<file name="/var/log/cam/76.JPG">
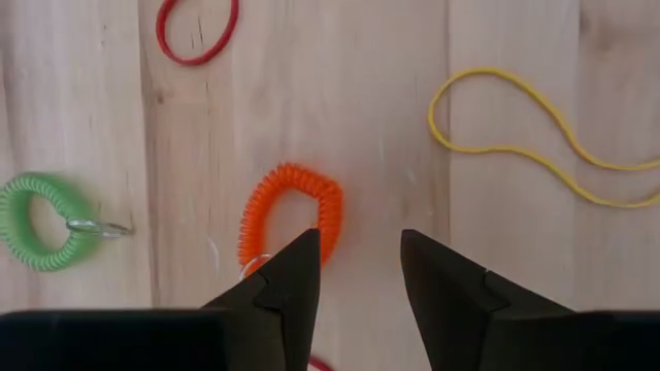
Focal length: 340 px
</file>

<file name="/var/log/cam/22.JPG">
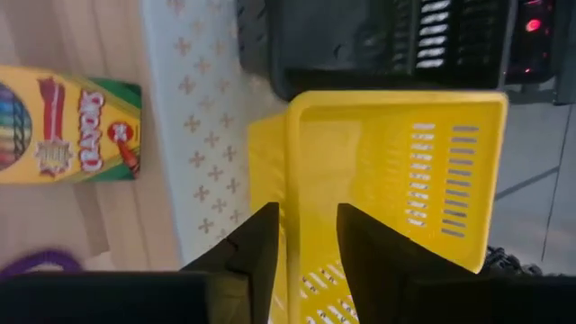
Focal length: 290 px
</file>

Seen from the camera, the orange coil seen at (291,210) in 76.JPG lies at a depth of 143mm.
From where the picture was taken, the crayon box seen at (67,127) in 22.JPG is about 186mm away.
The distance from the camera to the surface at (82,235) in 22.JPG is 226mm.
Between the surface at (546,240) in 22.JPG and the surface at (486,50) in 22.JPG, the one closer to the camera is the surface at (486,50) in 22.JPG.
